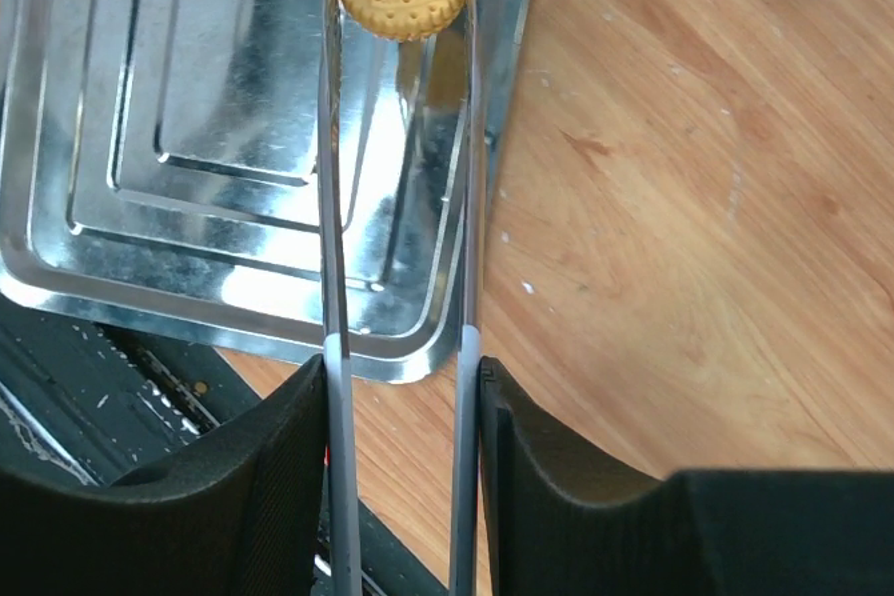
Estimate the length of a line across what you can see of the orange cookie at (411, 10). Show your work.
Actual size: about 4.1 cm
Endpoints: (347, 10), (459, 10)
Apparent size = 459 - 347 = 112 px
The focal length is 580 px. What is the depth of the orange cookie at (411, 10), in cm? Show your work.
Depth = focal length * actual size / apparent size = 580 * 4.1 / 112 = 21.2 cm
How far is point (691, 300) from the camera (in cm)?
26.8
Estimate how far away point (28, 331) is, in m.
0.308
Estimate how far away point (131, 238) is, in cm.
29.7
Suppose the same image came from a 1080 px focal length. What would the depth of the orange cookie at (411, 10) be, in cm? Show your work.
Depth = focal length * actual size / apparent size = 1080 * 4.1 / 112 = 39.5 cm
